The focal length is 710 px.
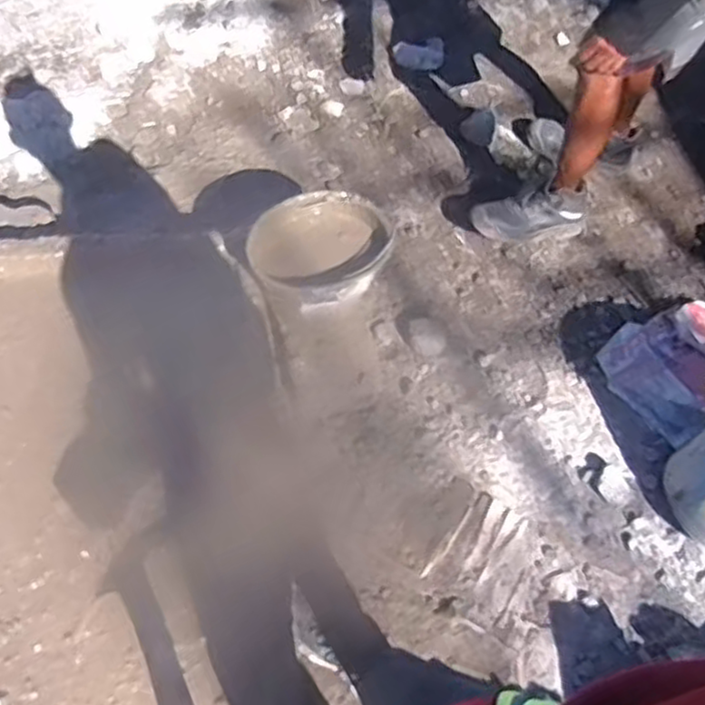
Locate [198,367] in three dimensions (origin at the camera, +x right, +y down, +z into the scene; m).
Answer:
(-0.344, 0.031, 1.546)

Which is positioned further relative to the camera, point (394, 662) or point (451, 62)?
point (451, 62)

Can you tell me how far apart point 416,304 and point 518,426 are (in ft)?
1.287

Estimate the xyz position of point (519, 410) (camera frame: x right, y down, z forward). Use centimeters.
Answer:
(39.4, 13.4, 176.3)

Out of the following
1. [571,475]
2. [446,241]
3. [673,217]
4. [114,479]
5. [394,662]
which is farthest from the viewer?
[673,217]

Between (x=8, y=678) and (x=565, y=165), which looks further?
(x=565, y=165)

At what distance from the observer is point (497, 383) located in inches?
70.37

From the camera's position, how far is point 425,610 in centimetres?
152.0

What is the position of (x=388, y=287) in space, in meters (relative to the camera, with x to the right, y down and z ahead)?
(0.090, -0.177, 1.878)

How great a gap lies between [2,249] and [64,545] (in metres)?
0.669

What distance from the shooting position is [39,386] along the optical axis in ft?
4.825

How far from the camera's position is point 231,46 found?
2.242 metres

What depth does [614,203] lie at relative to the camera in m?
2.140

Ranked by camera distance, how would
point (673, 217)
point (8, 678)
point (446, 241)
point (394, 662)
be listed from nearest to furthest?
point (394, 662)
point (8, 678)
point (446, 241)
point (673, 217)

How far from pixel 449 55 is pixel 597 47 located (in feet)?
3.704

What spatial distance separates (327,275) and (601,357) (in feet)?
2.454

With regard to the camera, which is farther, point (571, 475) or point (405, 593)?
point (571, 475)

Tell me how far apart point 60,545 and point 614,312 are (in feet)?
4.752

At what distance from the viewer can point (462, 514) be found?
161.1cm

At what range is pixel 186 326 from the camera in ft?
5.109

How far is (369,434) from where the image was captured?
1.639 m

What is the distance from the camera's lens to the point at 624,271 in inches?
79.52

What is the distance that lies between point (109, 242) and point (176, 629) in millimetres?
841
